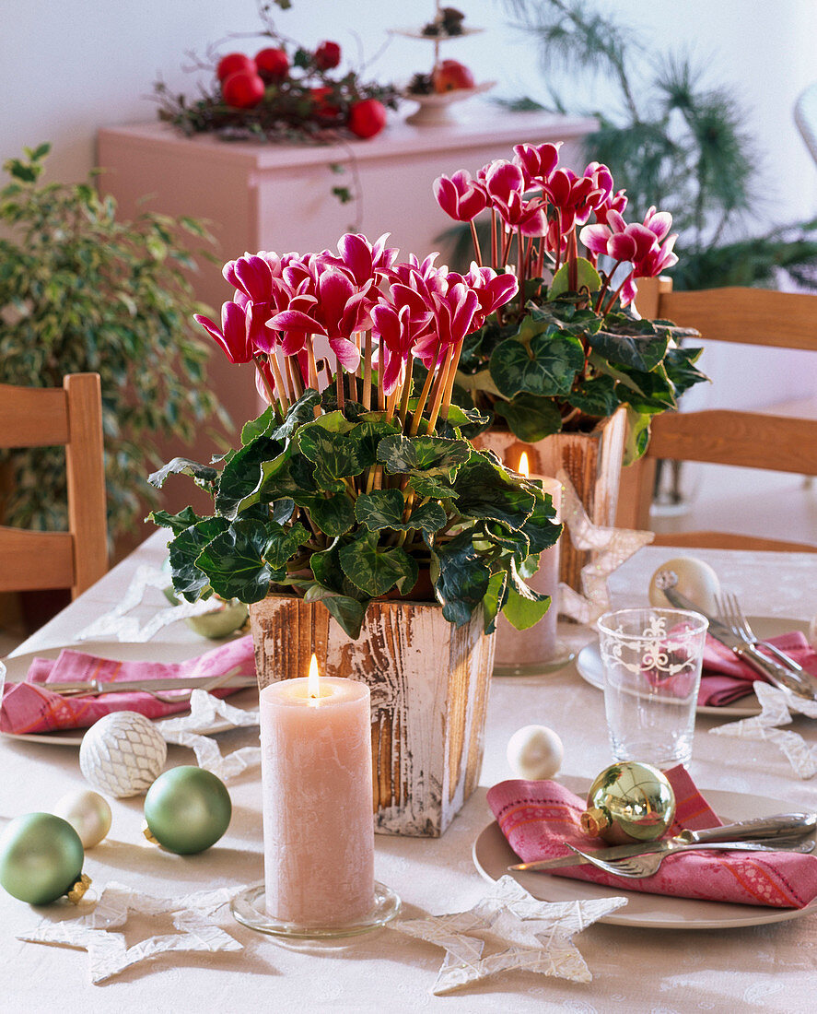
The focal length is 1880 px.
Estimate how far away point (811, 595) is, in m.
1.703
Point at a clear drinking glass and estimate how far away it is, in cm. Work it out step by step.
Location: (651, 682)
Opposite edges: (651, 609), (651, 763)
Size in pixels = 763 - 609 = 154 px
Real size ≈ 10.5 cm
Distance = focal length * real size / size in pixels = 1880 * 10.5 / 154 = 128.2 cm
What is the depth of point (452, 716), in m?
1.225
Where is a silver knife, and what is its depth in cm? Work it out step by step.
Location: (148, 686)
Opposite edges: (8, 683), (255, 681)
Size in pixels = sqrt((255 - 8)^2 + (683 - 681)^2) = 247 px
Real size ≈ 18.5 cm
Distance = focal length * real size / size in pixels = 1880 * 18.5 / 247 = 140.8 cm
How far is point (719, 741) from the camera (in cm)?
137.2
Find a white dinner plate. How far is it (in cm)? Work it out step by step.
Location: (728, 710)
Opposite edges: (580, 676), (807, 630)
Size in pixels = sqrt((807 - 580)^2 + (676 - 630)^2) = 232 px
Real size ≈ 18.3 cm
Distance = focal length * real size / size in pixels = 1880 * 18.3 / 232 = 148.3 cm
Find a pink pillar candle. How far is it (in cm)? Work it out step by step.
Location: (316, 801)
Opposite edges: (306, 679), (320, 925)
Size in pixels = sqrt((320 - 306)^2 + (925 - 679)^2) = 246 px
Real size ≈ 14.3 cm
Distance = focal length * real size / size in pixels = 1880 * 14.3 / 246 = 109.3 cm
